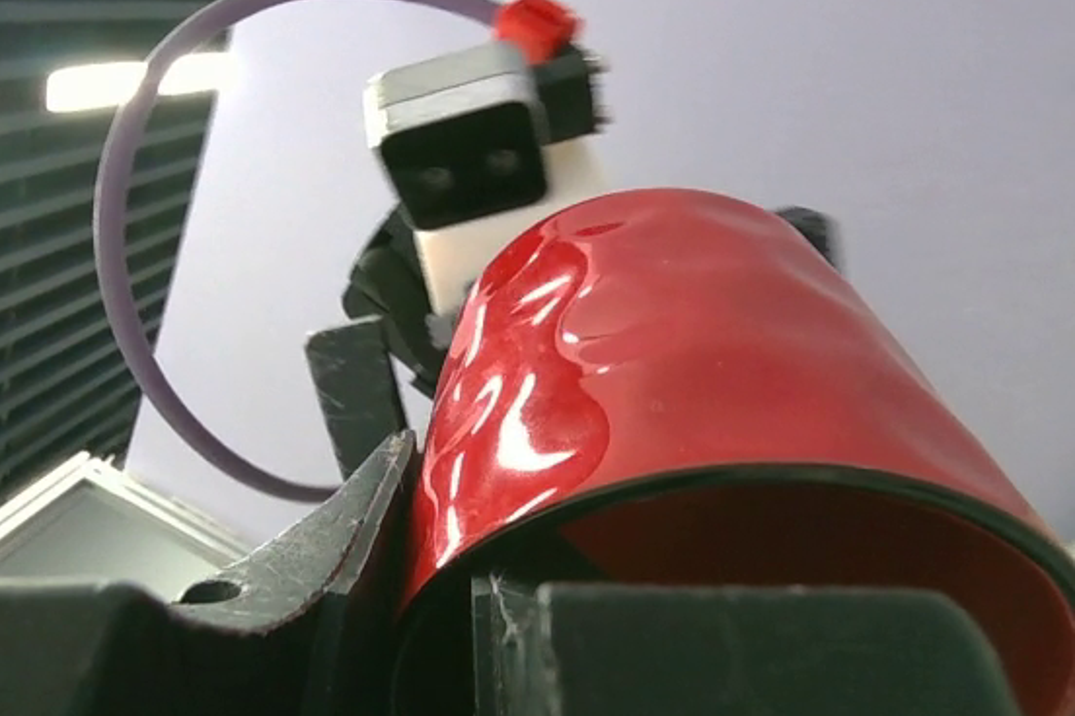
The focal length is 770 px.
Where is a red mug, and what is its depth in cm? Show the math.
Position in the image: (674, 403)
Opposite edges: (413, 514), (989, 460)
Span in pixels = sqrt((989 - 413)**2 + (514 - 460)**2) = 579 px
True span ~ 7.2 cm
Distance = focal length * true span / span in pixels = 770 * 7.2 / 579 = 9.6 cm
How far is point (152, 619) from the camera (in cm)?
3.9
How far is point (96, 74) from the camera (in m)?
2.408
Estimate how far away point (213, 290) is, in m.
0.844
